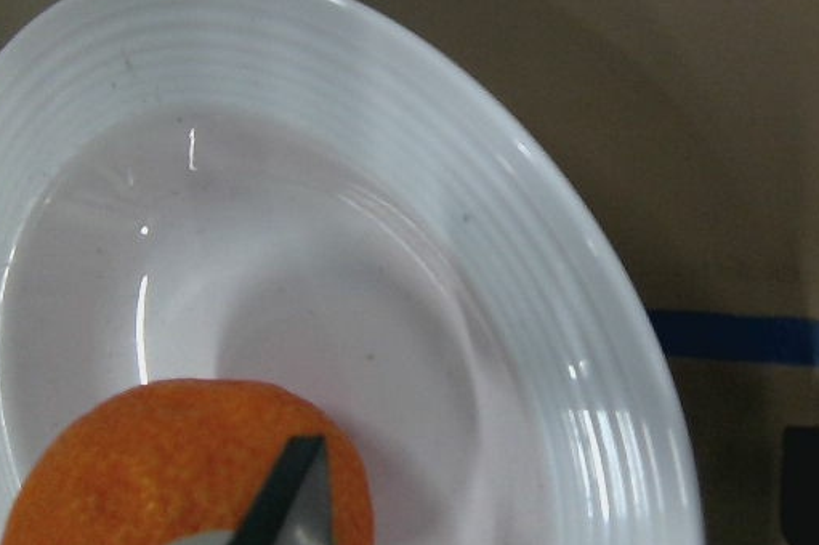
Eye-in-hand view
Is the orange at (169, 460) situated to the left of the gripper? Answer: Yes.
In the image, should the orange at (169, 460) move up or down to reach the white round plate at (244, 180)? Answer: up
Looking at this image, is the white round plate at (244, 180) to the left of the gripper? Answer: Yes.
